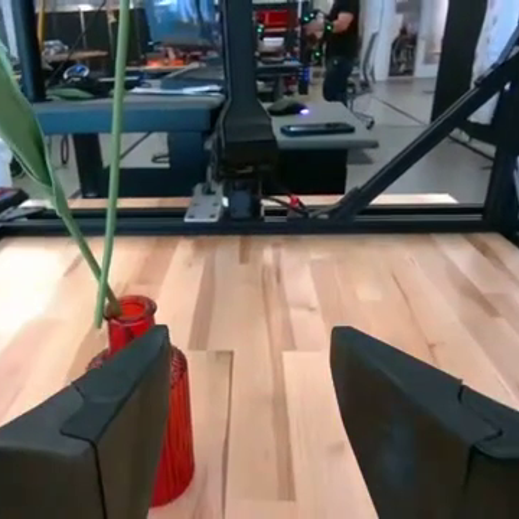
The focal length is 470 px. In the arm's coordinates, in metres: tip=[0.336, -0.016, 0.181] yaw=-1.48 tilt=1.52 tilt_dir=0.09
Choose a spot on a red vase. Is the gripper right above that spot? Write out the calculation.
Red vase: at (175, 462)
Where the gripper would land: below the picture
Error right in the picture ≈ -0.035 m
Error up in the picture ≈ 0.120 m
Picture right, in the arm's axes = (cos(yaw), sin(yaw)) = (cos(-1.48), sin(-1.48)) = (0.091, -0.996)
Picture up, in the arm's axes = (-sin(yaw), cos(yaw)) = (0.996, 0.091)
Move = error right × picture right + error up × picture up = -0.035 × (0.091, -0.996) + 0.120 × (0.996, 0.091) = (0.116, 0.046) m
Goal = tip + move = (0.336, -0.016) + (0.116, 0.046) = (0.452, 0.030) m
Length of the move = √(0.116² + 0.046²) = 0.125 m
Lined up (within 0.02 m)? 0.125 ≥ 0.02, so no
